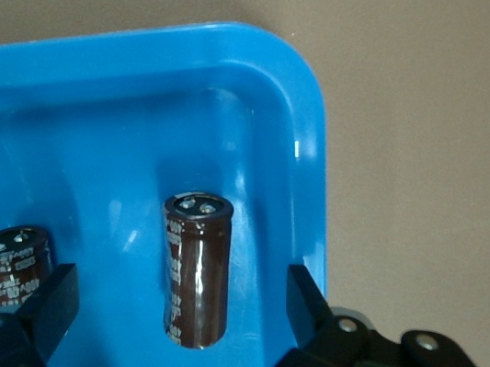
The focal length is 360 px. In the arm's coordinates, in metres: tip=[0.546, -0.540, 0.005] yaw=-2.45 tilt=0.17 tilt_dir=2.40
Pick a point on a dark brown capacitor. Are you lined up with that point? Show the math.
Dark brown capacitor: at (12, 261)
Going straight down, the gripper lands at: (181, 284)
Gap right in the picture ~ -0.067 m
Gap up in the picture ~ 0.023 m
Picture right, in the arm's axes = (cos(yaw), sin(yaw)) = (cos(-2.45), sin(-2.45)) = (-0.770, -0.638)
Picture up, in the arm's axes = (-sin(yaw), cos(yaw)) = (0.638, -0.770)
Move = gap right * picture right + gap up * picture up = -0.067 * (-0.770, -0.638) + 0.023 * (0.638, -0.770) = (0.066, 0.025) m
New position = tip + move = (0.546, -0.540) + (0.066, 0.025) = (0.612, -0.515) m
Distance to move = sqrt(0.066**2 + 0.025**2) = 0.071 m
Lined up (within 0.02 m)? 0.071 >= 0.02, so no
